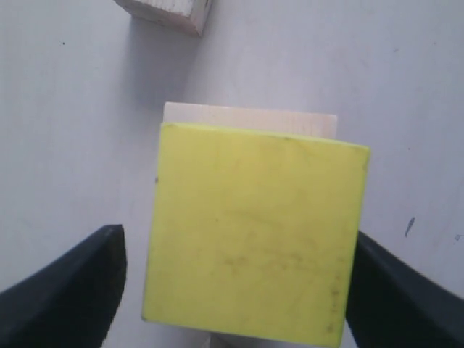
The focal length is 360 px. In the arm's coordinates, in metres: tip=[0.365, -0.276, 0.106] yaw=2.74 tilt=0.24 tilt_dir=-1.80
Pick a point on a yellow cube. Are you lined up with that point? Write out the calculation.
Yellow cube: pixel (254, 232)
Spot straight below the gripper: (235, 252)
Gap right in the picture ≈ 0.006 m
Gap up in the picture ≈ 0.012 m
Picture right, in the arm's axes = (cos(yaw), sin(yaw)) = (cos(2.74), sin(2.74)) = (-0.920, 0.391)
Picture up, in the arm's axes = (-sin(yaw), cos(yaw)) = (-0.391, -0.920)
Move = gap right * picture right + gap up * picture up = 0.006 * (-0.920, 0.391) + 0.012 * (-0.391, -0.920) = (-0.010, -0.009) m
Goal = tip + move = (0.365, -0.276) + (-0.010, -0.009) = (0.355, -0.285) m
Length of the move = sqrt((-0.010)^2 + (-0.009)^2) = 0.013 m
Lined up (within 0.02 m)? 0.013 < 0.02, so yes
